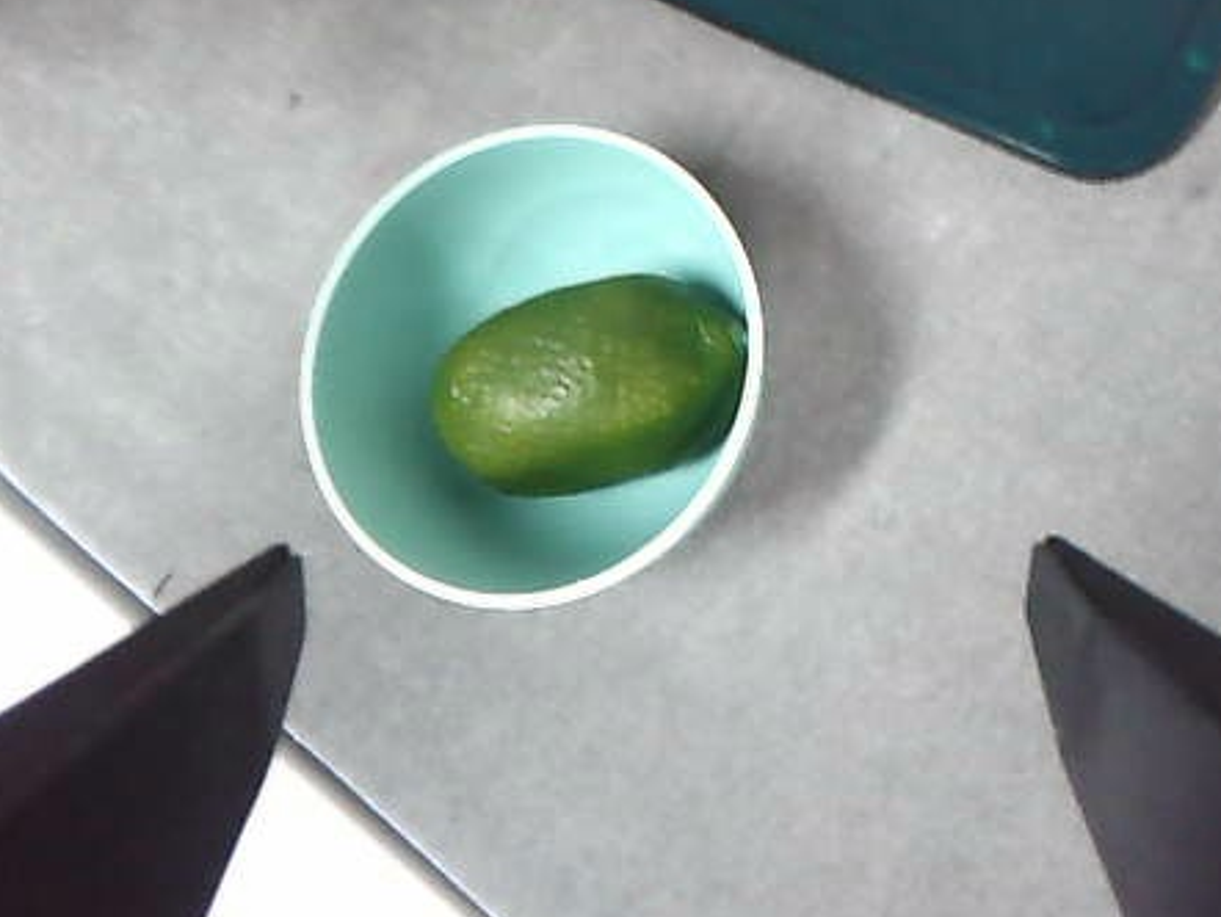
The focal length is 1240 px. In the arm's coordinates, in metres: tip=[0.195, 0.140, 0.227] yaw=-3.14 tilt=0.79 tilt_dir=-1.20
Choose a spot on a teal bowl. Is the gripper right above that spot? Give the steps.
Teal bowl: at (529, 211)
Going straight down, the gripper lands at: (946, 686)
Error right in the image: about -0.102 m
Error up in the image: about 0.125 m
Image right, in the arm's axes = (cos(yaw), sin(yaw)) = (cos(-3.14), sin(-3.14)) = (-1.000, -0.002)
Image up, in the arm's axes = (-sin(yaw), cos(yaw)) = (0.002, -1.000)
Move = error right * image right + error up * image up = -0.102 * (-1.000, -0.002) + 0.125 * (0.002, -1.000) = (0.102, -0.125) m
Goal = tip + move = (0.195, 0.140) + (0.102, -0.125) = (0.297, 0.015) m
Length of the move = sqrt(0.102^2 + (-0.125)^2) = 0.161 m
Lined up (within 0.02 m)? 0.161 >= 0.02, so no
